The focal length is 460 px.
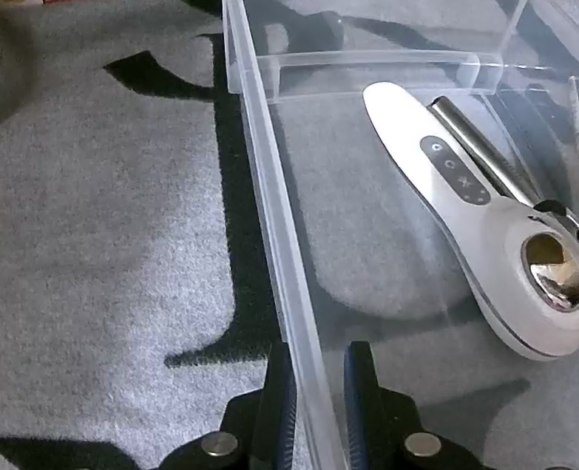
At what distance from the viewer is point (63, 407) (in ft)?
0.46

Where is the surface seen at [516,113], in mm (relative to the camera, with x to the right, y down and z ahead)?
(122, -67, 219)

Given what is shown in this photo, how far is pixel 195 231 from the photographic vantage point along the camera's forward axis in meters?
0.18

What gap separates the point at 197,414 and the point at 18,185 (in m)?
0.14

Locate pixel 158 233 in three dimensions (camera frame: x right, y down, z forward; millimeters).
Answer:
(-53, -1, 178)

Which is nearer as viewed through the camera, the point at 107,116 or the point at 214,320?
the point at 214,320

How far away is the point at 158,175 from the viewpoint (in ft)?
0.63

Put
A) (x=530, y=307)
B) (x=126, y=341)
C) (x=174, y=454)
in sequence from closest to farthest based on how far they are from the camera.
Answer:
(x=174, y=454) < (x=530, y=307) < (x=126, y=341)

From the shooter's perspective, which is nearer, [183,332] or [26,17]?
[183,332]

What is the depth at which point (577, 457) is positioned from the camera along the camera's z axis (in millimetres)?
134

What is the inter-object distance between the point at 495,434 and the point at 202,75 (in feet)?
0.71

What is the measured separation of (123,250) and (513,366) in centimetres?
15.9

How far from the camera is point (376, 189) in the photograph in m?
0.20

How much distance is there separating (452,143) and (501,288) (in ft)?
0.24

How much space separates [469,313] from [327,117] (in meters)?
0.12

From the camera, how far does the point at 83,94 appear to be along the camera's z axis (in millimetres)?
217

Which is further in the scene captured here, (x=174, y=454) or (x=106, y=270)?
(x=106, y=270)

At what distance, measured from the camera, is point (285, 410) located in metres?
0.09

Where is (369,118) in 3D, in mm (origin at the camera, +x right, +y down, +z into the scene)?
(39, -58, 219)

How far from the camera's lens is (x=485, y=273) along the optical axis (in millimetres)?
143

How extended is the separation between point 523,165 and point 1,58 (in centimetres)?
28.0

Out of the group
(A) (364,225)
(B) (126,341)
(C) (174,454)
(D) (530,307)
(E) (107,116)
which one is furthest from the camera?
(E) (107,116)

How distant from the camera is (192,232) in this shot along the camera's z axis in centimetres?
17.9
